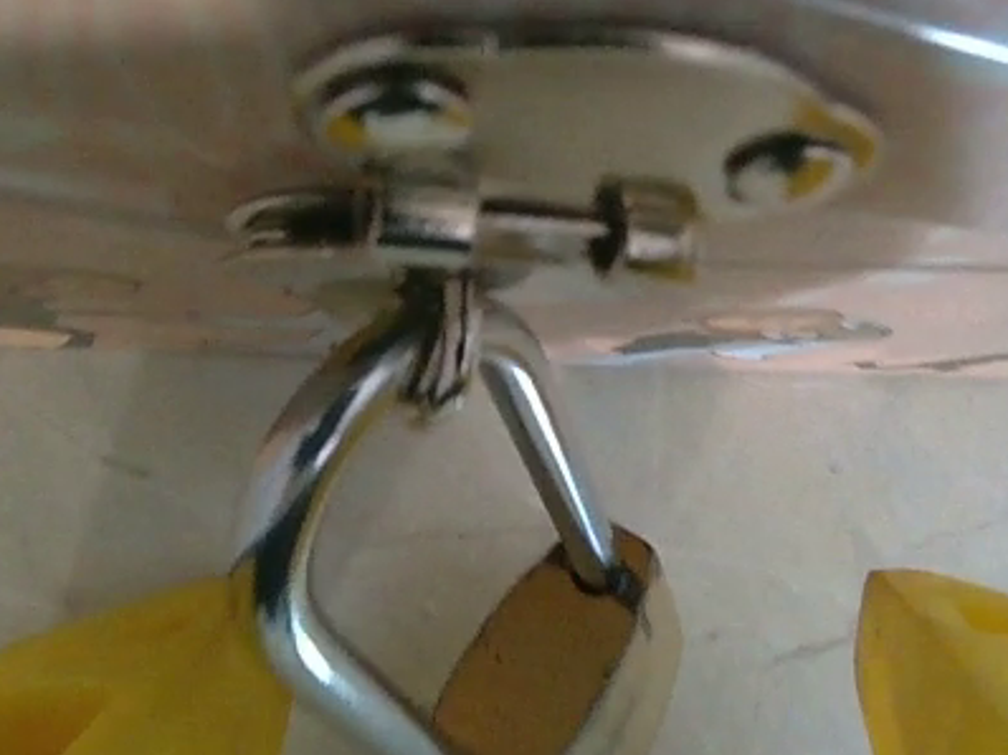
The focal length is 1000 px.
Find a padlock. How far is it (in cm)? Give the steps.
Position in the image: (533, 748)
Endpoints: (289, 685), (599, 512)
Size in the image = √((599 - 289)² + (685 - 512)²) = 355 px
True size ≈ 2.9 cm
Depth = focal length · true size / size in the image = 1000 · 2.9 / 355 = 8.2 cm
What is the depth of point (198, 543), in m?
0.10
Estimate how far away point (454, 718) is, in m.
0.09
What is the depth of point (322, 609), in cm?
10.0
